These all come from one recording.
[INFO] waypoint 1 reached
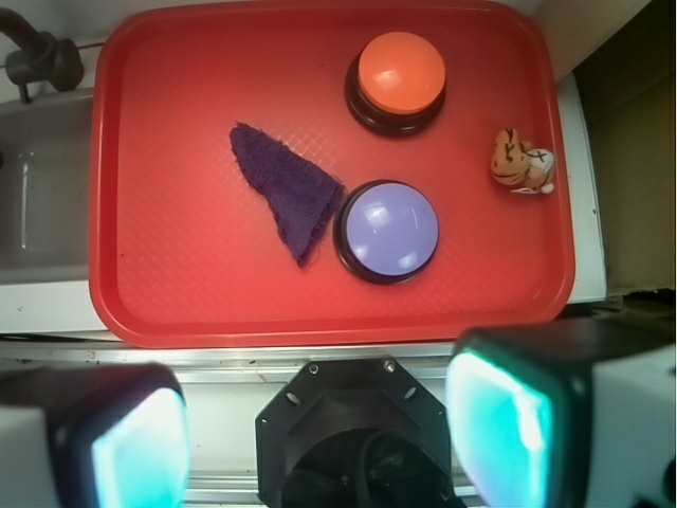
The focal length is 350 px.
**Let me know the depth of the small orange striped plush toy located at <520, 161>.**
Maybe 10.8 inches.

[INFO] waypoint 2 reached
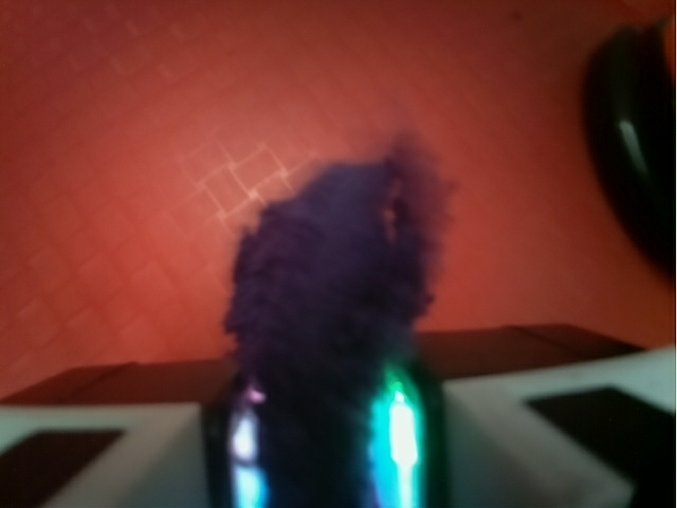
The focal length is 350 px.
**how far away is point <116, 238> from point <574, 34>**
Around 5.5 inches.

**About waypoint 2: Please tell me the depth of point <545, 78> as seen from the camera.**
Maybe 3.7 inches.

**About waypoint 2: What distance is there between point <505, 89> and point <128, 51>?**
About 3.9 inches, straight-line.

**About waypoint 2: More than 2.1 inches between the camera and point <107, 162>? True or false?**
True

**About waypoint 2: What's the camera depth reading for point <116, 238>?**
Looks like 3.1 inches.

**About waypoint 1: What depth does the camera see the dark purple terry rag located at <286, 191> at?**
Looks like 11.5 inches.

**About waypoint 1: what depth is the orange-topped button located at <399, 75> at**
Maybe 10.7 inches.

